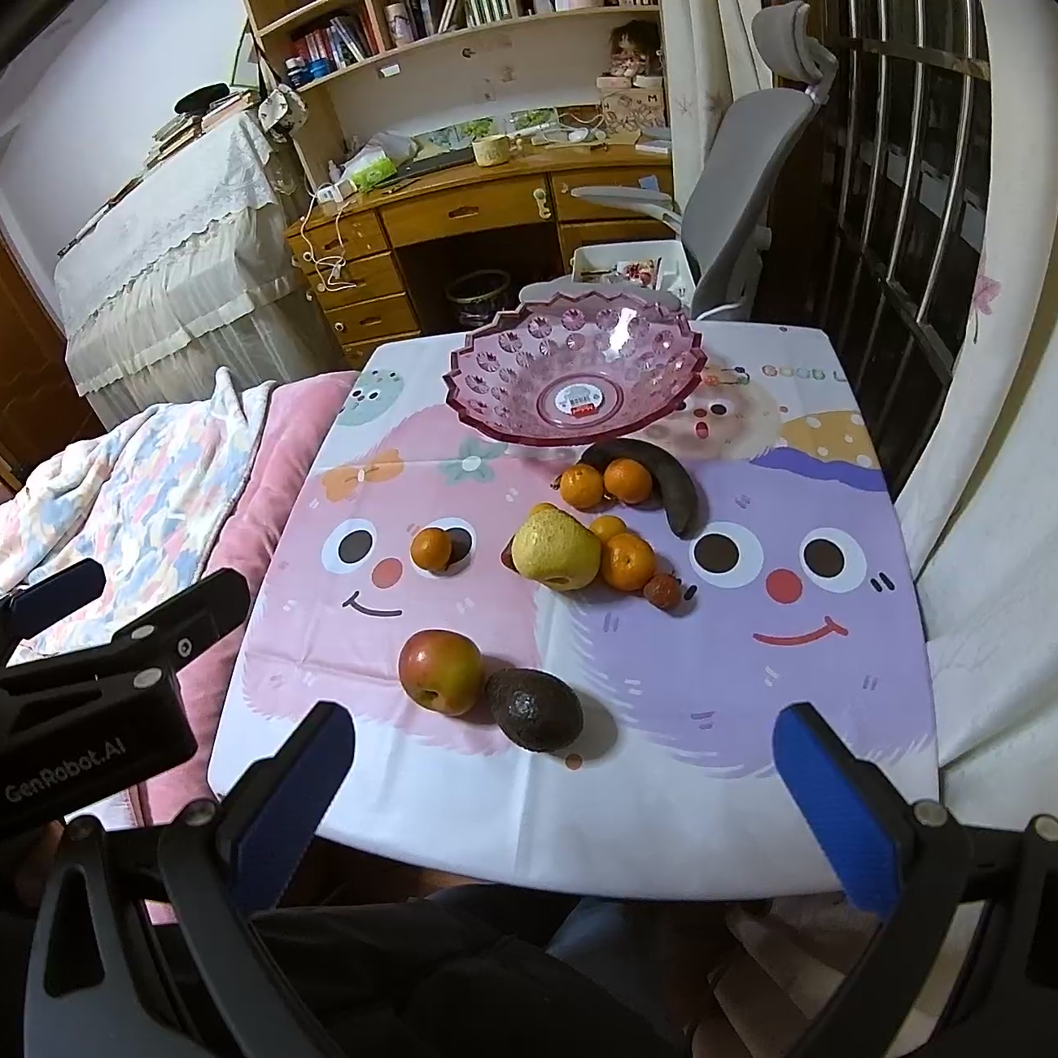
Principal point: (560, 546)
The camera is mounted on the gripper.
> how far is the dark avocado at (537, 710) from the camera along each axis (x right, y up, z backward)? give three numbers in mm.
-18, -104, -335
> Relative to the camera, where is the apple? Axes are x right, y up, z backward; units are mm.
-92, -75, -351
